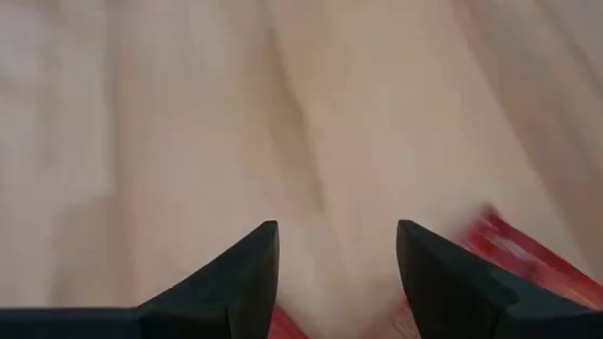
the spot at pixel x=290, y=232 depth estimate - 8.0in
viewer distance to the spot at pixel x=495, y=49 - 8.3in
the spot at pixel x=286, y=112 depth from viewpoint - 9.2in
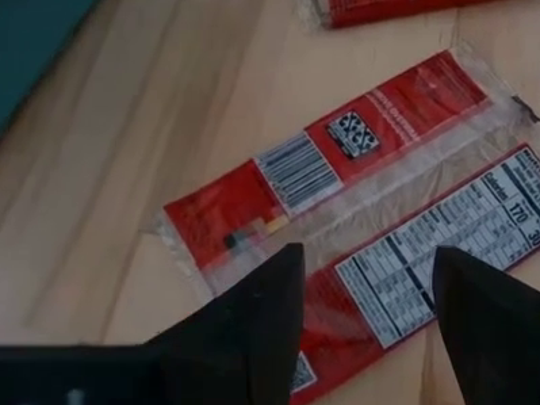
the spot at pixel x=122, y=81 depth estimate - 9.8in
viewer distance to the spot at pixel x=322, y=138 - 8.0in
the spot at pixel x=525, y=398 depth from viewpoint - 2.4in
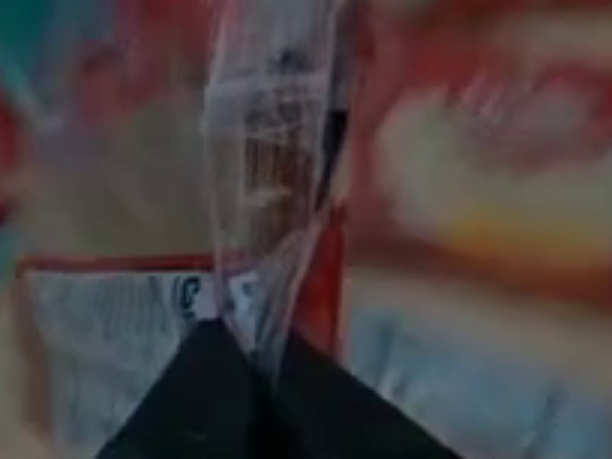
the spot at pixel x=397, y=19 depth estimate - 16.5in
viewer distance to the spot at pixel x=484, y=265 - 15.4in
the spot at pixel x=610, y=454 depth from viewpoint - 14.9in
